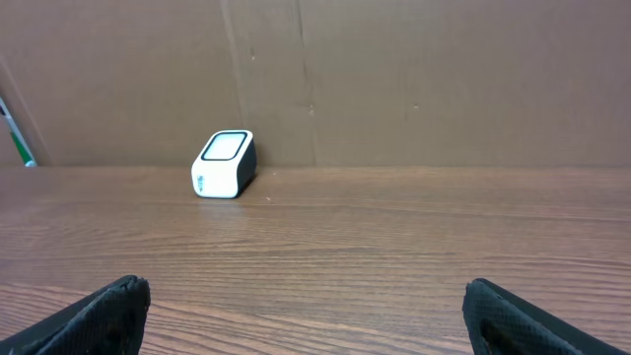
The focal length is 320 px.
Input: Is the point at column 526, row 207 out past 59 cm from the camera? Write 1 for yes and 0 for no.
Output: 0
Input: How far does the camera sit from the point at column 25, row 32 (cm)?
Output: roughly 72.8 cm
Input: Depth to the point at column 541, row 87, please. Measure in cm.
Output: roughly 50.5 cm
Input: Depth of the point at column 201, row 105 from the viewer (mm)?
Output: roughly 677 mm
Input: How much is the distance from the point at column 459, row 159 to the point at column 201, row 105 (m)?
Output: roughly 0.528 m
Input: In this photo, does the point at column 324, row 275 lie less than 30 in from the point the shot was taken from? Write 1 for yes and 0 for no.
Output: 1
